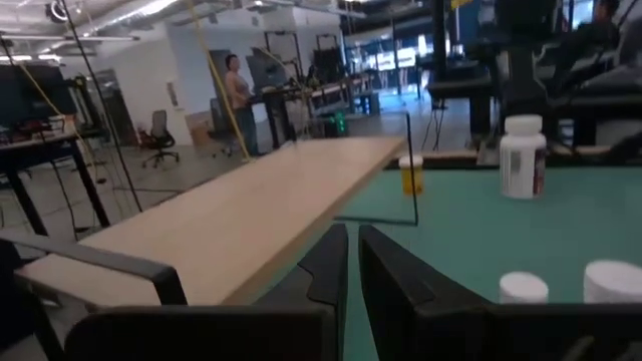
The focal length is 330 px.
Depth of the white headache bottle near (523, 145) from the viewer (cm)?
51.4 cm
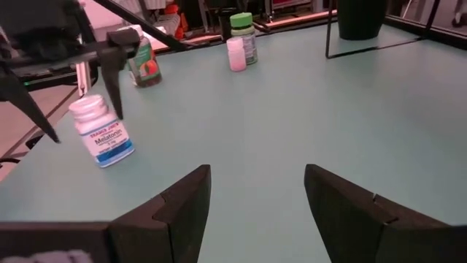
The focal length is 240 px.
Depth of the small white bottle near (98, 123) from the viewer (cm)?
27.8 cm
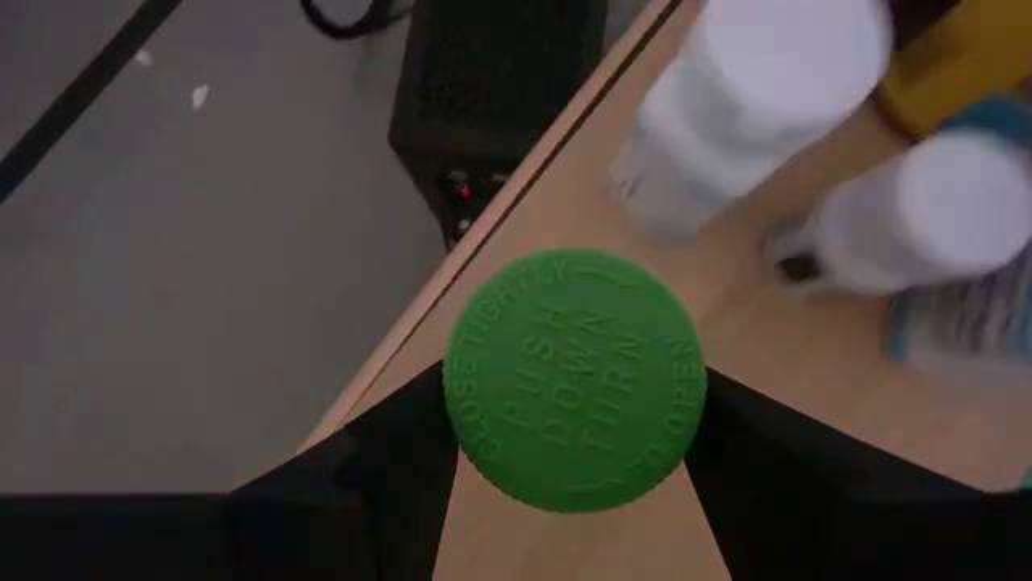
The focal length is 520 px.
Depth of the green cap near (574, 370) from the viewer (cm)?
8.4 cm
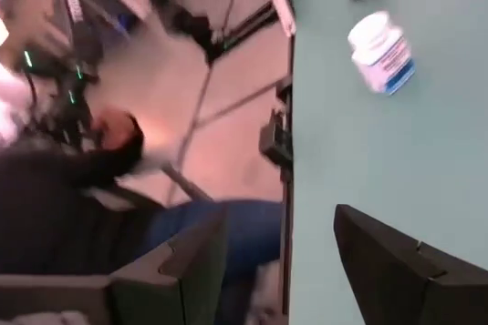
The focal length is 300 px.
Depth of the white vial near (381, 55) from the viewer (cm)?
31.9 cm
